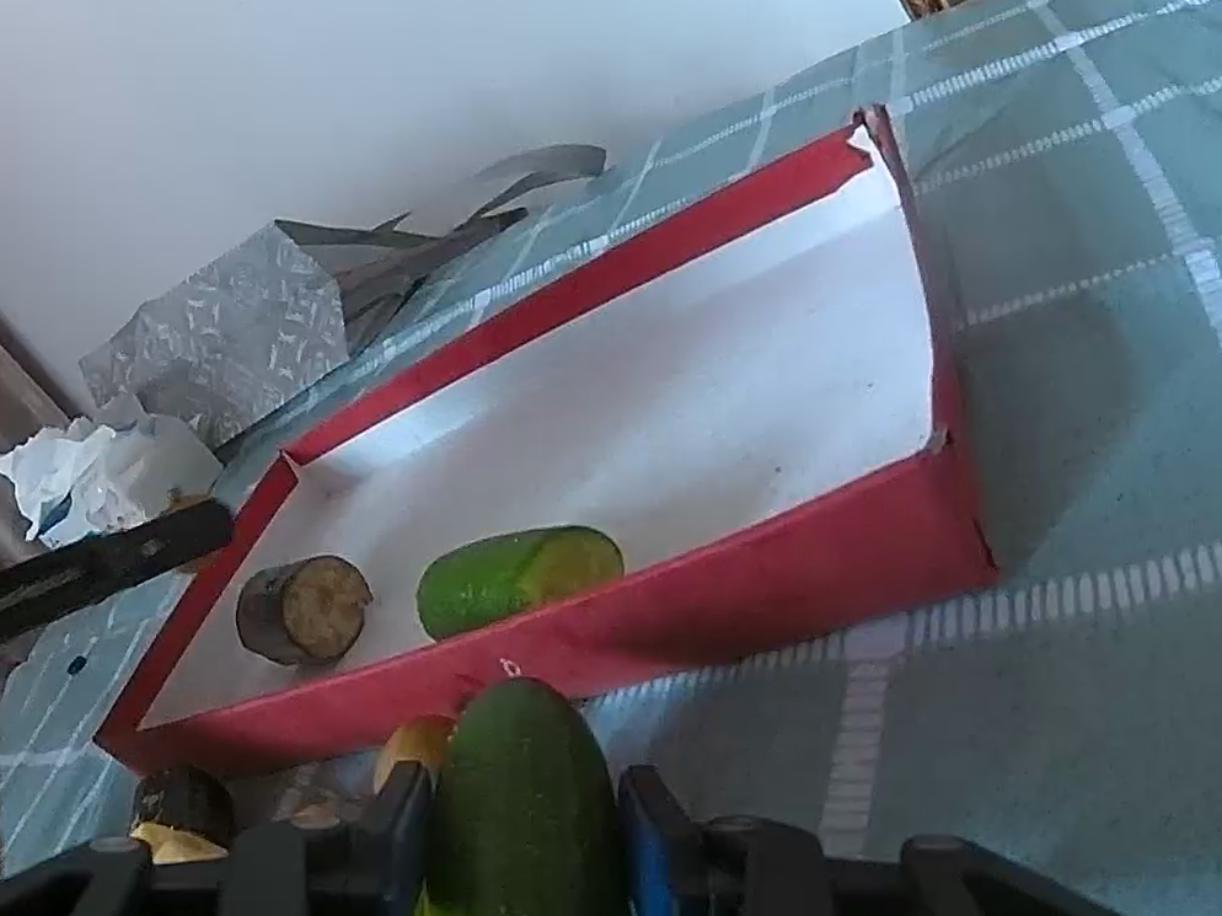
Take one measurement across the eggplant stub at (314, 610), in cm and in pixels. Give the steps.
True size ≈ 4.7 cm
Edge pixels: (237, 622), (369, 603)
Size in the image = sqrt((369 - 237)^2 + (622 - 603)^2) = 133 px
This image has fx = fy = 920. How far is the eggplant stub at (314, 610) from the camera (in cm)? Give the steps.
Distance = focal length * true size / size in the image = 920 * 4.7 / 133 = 32.5 cm
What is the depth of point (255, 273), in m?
0.62
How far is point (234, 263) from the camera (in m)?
0.62
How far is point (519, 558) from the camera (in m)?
0.21
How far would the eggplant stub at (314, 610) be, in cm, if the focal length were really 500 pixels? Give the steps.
Distance = focal length * true size / size in the image = 500 * 4.7 / 133 = 17.7 cm
